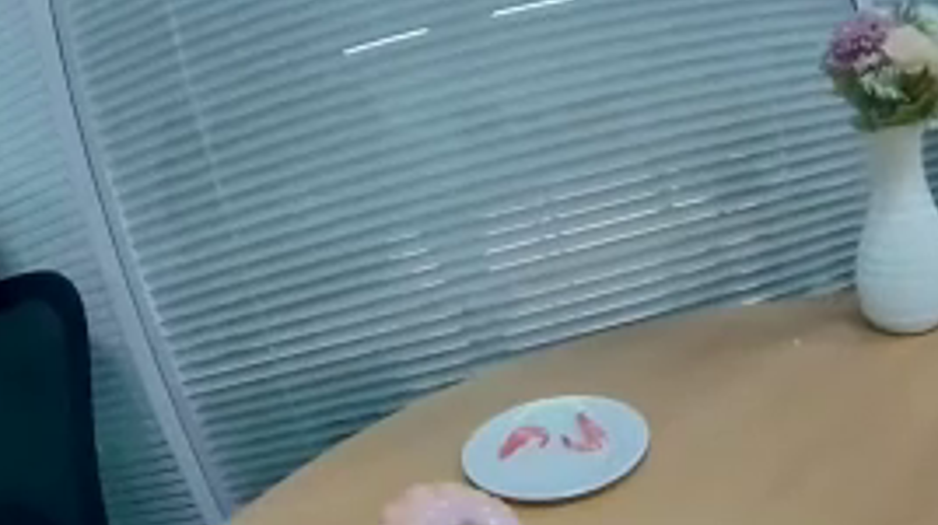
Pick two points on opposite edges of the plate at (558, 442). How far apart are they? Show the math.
True span ≈ 14.8 cm
Edges: (463, 449), (645, 449)
Span in pixels = 645 - 463 = 182 px
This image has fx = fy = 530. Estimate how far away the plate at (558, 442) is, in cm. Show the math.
Depth = focal length * true span / span in pixels = 530 * 14.8 / 182 = 43.1 cm
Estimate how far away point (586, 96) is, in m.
0.606
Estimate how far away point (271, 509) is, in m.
0.427
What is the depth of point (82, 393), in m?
0.595
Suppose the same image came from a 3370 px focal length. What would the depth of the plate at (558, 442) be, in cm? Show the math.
Depth = focal length * true span / span in pixels = 3370 * 14.8 / 182 = 274.0 cm
